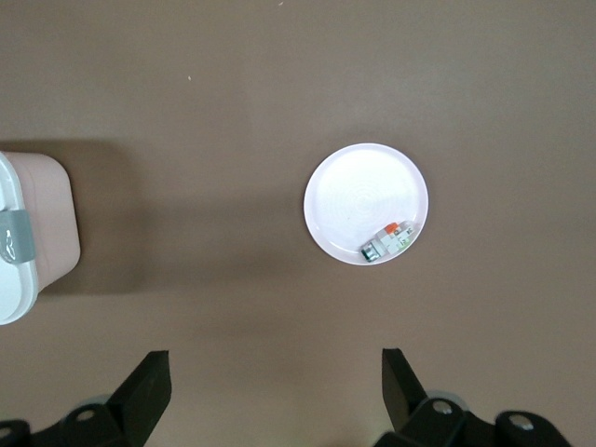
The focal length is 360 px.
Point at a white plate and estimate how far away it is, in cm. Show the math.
Location: (367, 186)
Edge pixels: (304, 204), (427, 204)
Apparent size = 427 − 304 = 123 px
Real size ≈ 18.4 cm
Distance = focal length × real size ÷ apparent size = 360 × 18.4 ÷ 123 = 53.9 cm
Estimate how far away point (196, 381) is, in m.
0.64
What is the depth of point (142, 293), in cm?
60.7
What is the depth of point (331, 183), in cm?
54.9
